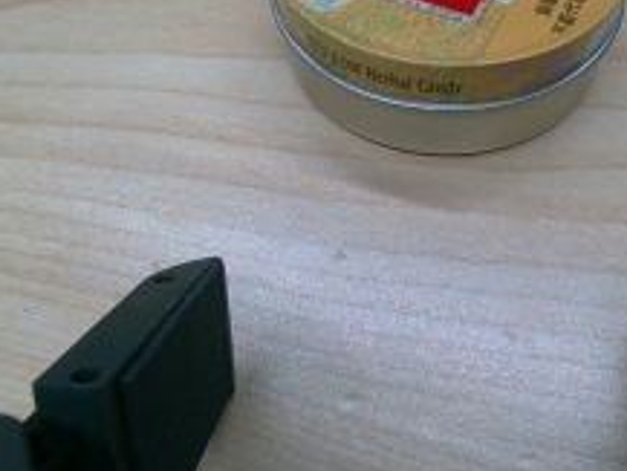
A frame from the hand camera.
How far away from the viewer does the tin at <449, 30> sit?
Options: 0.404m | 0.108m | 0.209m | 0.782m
0.108m
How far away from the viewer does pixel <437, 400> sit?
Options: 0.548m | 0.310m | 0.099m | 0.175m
0.099m
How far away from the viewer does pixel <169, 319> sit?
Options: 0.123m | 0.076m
0.076m
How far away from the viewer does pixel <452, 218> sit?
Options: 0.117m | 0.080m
0.117m
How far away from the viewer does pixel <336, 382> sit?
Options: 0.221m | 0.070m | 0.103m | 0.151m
0.103m
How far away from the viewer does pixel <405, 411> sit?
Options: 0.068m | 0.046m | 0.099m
0.099m
